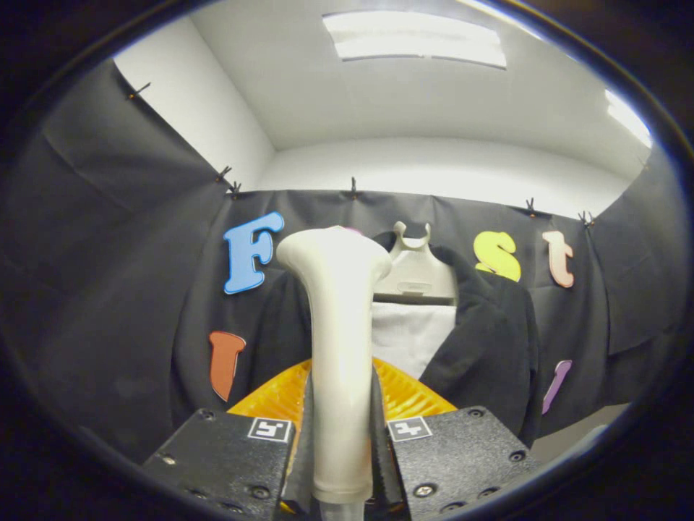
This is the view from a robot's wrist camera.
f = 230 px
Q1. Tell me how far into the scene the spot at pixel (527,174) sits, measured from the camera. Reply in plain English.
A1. The spot at pixel (527,174) appears at a camera distance of 1.255 m.

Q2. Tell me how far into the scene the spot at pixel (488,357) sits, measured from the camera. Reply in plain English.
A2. The spot at pixel (488,357) appears at a camera distance of 0.210 m.

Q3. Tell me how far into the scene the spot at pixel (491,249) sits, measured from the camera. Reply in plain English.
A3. The spot at pixel (491,249) appears at a camera distance of 0.729 m.

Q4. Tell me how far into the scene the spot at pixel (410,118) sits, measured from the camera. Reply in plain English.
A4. The spot at pixel (410,118) appears at a camera distance of 1.571 m.

